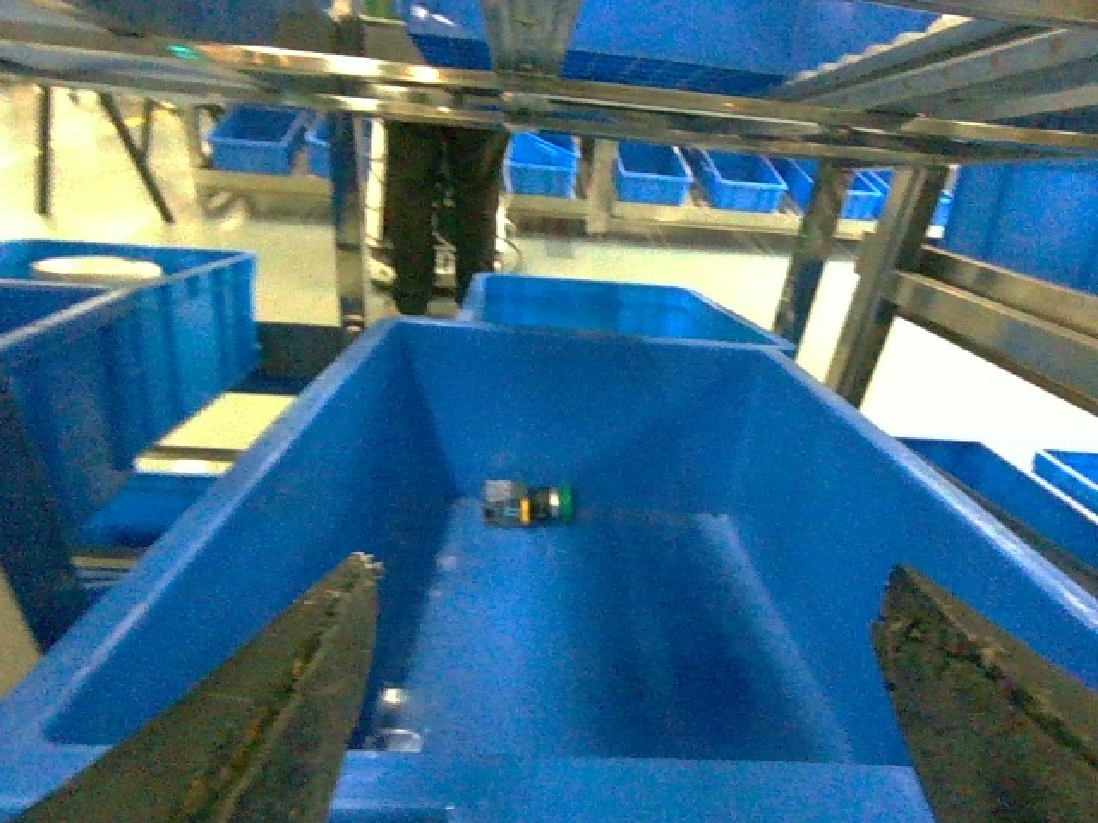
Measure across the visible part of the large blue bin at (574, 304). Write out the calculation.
True size ≈ 35.0 cm
Edges: (469, 293), (752, 323)
Apparent size = √((752 − 469)² + (323 − 293)²) = 285 px
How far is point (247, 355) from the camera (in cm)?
96.7
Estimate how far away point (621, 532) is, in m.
0.618
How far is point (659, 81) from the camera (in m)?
0.613
